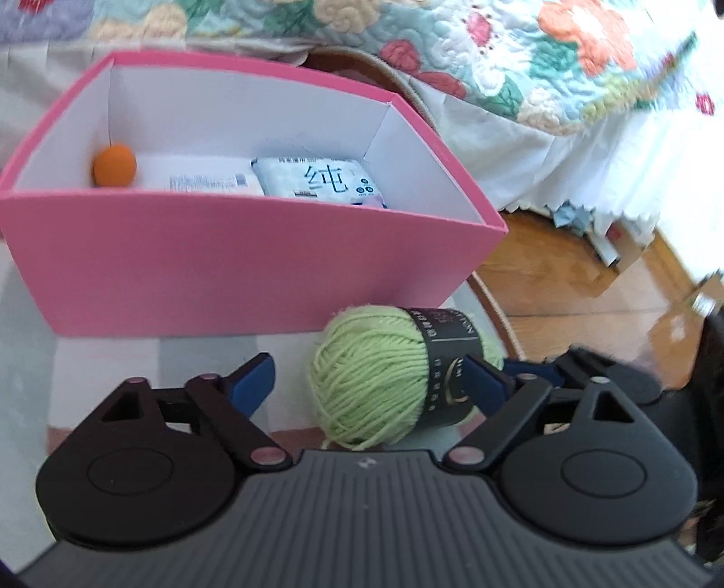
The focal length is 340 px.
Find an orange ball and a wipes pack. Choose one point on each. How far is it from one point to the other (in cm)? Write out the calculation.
Orange ball: pixel (114, 165), depth ~ 20.6 cm
Wipes pack: pixel (321, 181), depth ~ 31.3 cm
Gap across the image ~ 16.1 cm
Depth gap = 31.3 - 20.6 = 10.7 cm
Total distance = sqrt(gap across the image**2 + depth gap**2) = sqrt(16.1**2 + 10.7**2) = 19.3 cm
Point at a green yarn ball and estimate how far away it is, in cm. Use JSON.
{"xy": [376, 376], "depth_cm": 15.0}
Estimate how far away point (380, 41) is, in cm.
28.1
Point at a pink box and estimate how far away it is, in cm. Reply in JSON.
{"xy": [254, 258], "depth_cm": 15.2}
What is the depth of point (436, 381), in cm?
16.1
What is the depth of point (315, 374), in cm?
16.7
